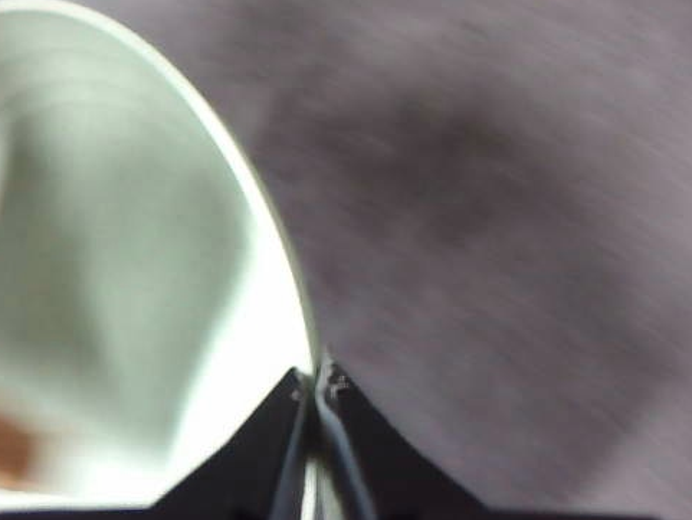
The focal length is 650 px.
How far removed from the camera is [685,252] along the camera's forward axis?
0.22 m

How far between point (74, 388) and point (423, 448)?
127 mm

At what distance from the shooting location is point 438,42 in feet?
0.92

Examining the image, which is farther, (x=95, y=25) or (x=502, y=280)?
(x=502, y=280)

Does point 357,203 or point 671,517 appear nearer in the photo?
point 671,517

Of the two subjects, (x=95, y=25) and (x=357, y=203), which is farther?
(x=357, y=203)

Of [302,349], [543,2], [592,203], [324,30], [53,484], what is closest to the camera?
[302,349]

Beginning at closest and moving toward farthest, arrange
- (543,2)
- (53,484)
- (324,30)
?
(53,484) < (543,2) < (324,30)

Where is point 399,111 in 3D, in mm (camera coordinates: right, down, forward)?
(23, -64, 281)

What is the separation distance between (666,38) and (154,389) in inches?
8.34

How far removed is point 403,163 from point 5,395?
172mm

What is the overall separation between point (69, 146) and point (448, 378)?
154 millimetres

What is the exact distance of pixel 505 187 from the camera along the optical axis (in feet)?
0.82

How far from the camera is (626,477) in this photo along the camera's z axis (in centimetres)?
21.5

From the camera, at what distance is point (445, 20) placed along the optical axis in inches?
11.09

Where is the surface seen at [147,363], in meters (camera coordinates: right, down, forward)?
(-0.057, 0.030, 0.183)

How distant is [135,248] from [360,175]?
0.12 meters

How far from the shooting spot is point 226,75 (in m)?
0.34

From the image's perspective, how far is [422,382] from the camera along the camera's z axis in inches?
9.86

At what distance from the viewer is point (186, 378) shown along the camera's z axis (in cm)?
17.5

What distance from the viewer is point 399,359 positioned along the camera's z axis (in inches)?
10.06

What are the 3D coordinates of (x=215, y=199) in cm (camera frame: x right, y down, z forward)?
(-3.3, -1.5, 16.4)

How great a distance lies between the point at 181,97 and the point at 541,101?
5.95 inches
